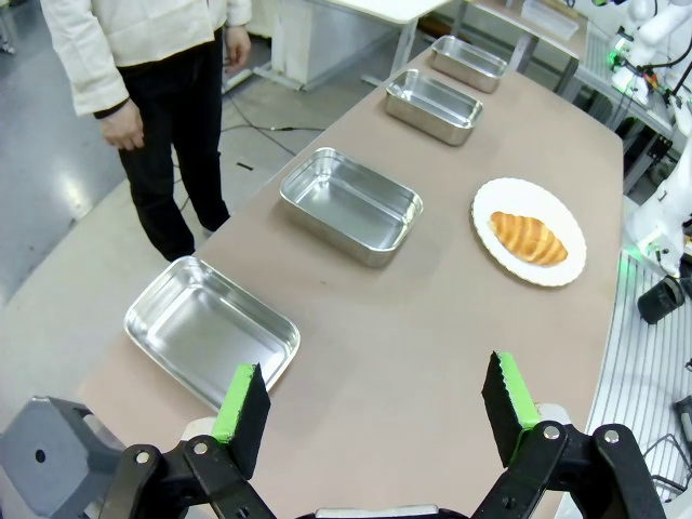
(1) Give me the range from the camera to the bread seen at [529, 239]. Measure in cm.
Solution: 57.3 cm
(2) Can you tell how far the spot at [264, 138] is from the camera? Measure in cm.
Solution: 193.9 cm
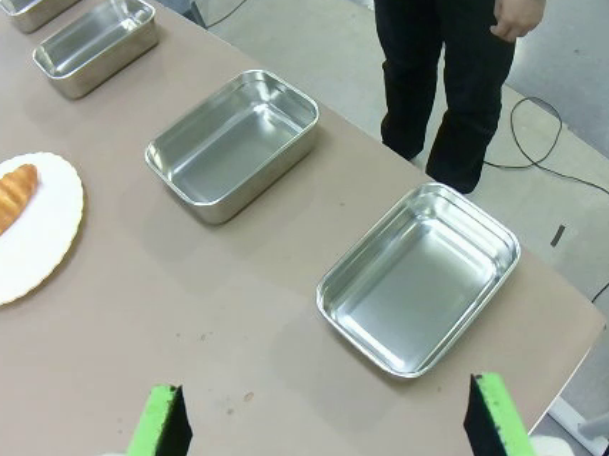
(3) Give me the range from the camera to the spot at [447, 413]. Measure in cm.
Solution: 45.2 cm
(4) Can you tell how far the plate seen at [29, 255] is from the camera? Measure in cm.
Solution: 56.8 cm
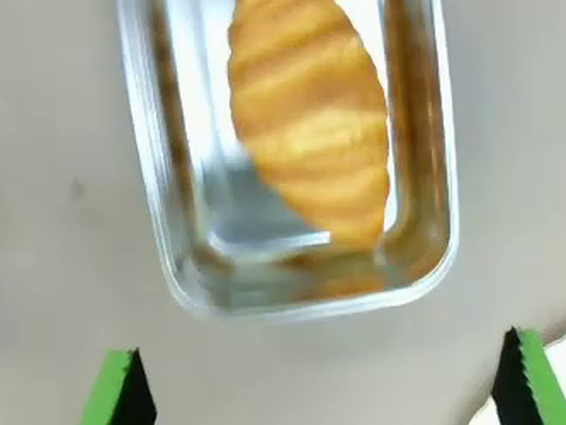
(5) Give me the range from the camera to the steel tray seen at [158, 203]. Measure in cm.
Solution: 25.3 cm
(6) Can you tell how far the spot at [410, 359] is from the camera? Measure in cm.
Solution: 33.8 cm
